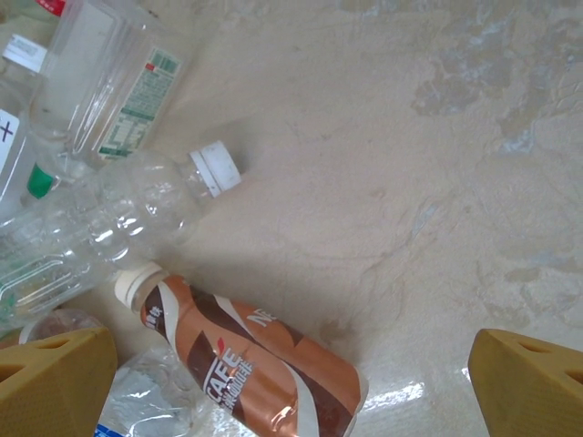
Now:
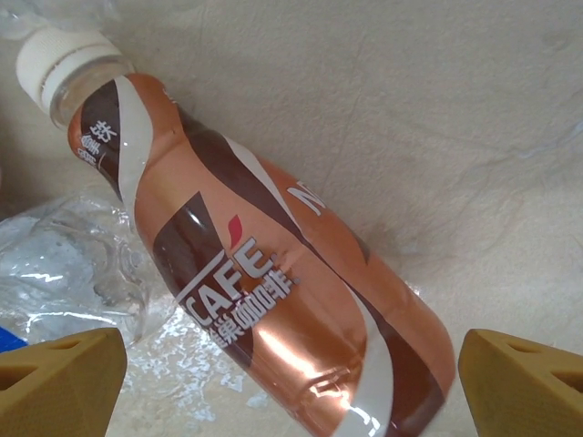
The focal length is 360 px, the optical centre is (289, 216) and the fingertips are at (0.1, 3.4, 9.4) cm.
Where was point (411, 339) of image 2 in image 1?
[323, 382]
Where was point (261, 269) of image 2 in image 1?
[236, 362]
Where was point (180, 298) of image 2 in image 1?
[204, 389]
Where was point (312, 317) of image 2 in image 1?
[266, 383]
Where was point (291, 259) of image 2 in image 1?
[250, 353]
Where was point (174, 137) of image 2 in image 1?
[188, 305]
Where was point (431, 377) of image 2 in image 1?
[339, 403]
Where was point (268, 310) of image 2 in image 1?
[243, 383]
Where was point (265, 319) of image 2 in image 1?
[243, 389]
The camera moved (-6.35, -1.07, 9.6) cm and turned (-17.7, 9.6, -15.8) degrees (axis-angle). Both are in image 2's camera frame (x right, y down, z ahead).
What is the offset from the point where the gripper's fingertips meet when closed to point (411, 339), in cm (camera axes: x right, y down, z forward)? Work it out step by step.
In image 1: (323, 382)
Lens distortion: small
Without the rotation = (323, 382) rotated by (17.7, -9.6, 15.8) degrees = (234, 257)
Parallax in x = 234 - 411 = -177 px
Pixels from centre = 234 - 289 = -55 px
Depth = (focal length * move right - pixels from centre * move ahead) / parallax = (360 * (-6.35) - (-55) * 9.6) / (-177) = (-2286 - (-528)) / (-177) = -1758 / (-177) = 9.9 cm
Right of the camera = (x - centre x) * depth / focal length = (411 - 289) * 9.9 / 360 = 3.4 cm
Down from the camera = (y - centre y) * depth / focal length = (339 - 216) * 9.9 / 360 = 3.4 cm
Offset = (right, down, depth) - fingertips = (3.4, 3.4, 9.9) - (0.1, 3.4, 9.4) = (3.3, 0.0, 0.5) cm
Between the fingers? maybe
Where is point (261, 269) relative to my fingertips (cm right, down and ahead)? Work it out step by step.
In image 1: (236, 362)
Lens distortion: small
Without the rotation = (236, 362) rotated by (17.7, -9.6, 15.8) degrees = (156, 221)
Parallax in x = 156 - 261 = -105 px
Pixels from centre = 156 - 289 = -133 px
Depth = (focal length * move right - pixels from centre * move ahead) / parallax = (360 * (-6.35) - (-133) * 9.6) / (-105) = (-2286 - (-1276.8)) / (-105) = -1009.2 / (-105) = 9.6 cm
Right of the camera = (x - centre x) * depth / focal length = (261 - 289) * 9.6 / 360 = -0.7 cm
Down from the camera = (y - centre y) * depth / focal length = (269 - 216) * 9.6 / 360 = 1.4 cm
Offset = (right, down, depth) - fingertips = (-0.7, 1.4, 9.6) - (0.1, 3.4, 9.4) = (-0.8, -2.0, 0.2) cm
Between the fingers? maybe
